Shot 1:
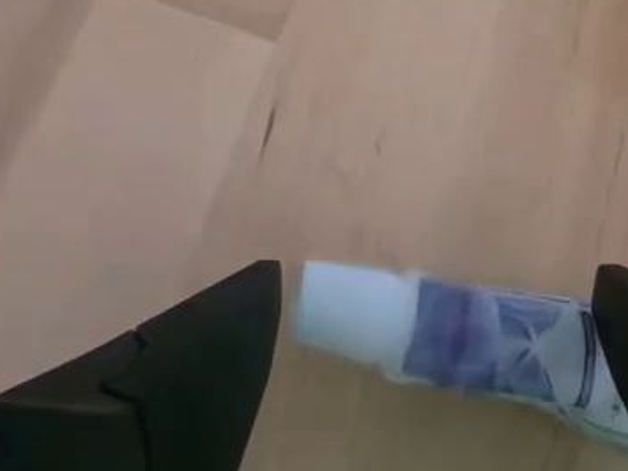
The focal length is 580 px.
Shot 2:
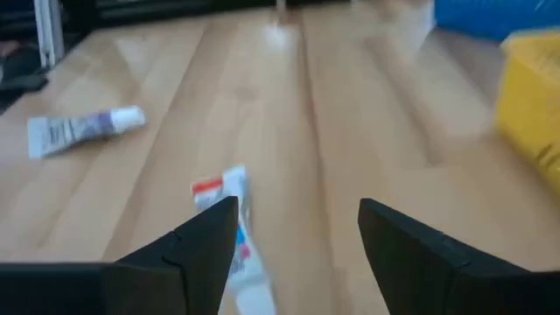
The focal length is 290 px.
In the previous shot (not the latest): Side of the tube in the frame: right.
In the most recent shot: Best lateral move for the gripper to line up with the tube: left.
